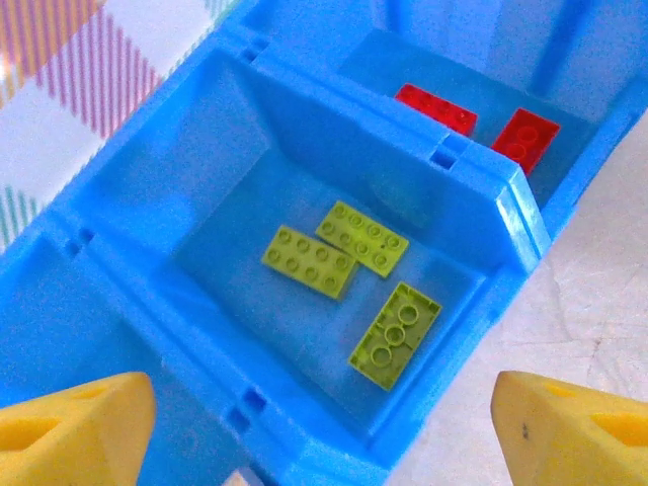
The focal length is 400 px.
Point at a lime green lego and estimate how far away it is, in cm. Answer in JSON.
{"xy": [381, 356], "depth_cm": 25.6}
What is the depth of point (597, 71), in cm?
26.2
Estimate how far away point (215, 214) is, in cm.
33.4
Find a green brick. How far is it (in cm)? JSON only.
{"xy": [300, 257], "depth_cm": 28.8}
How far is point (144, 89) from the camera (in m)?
0.396
